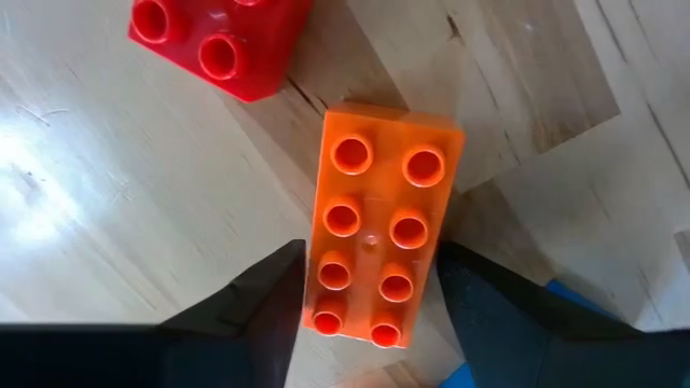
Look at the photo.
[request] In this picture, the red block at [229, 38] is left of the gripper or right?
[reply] left
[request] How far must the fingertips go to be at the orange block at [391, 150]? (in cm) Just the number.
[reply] 4.0
